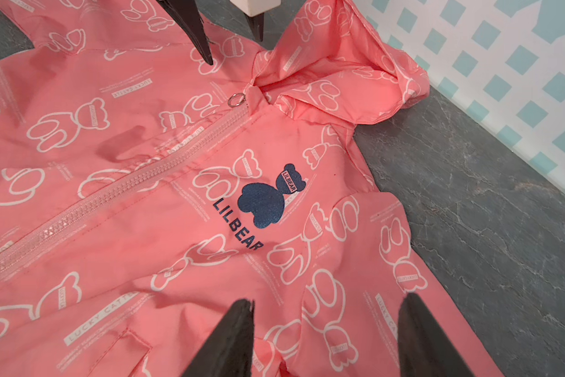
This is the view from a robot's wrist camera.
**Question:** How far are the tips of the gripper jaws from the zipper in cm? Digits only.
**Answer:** 26.1

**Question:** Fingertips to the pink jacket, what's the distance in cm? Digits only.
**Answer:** 25.4

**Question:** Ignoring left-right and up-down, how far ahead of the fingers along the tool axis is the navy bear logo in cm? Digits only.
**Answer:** 19.0

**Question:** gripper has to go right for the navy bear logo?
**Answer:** No.

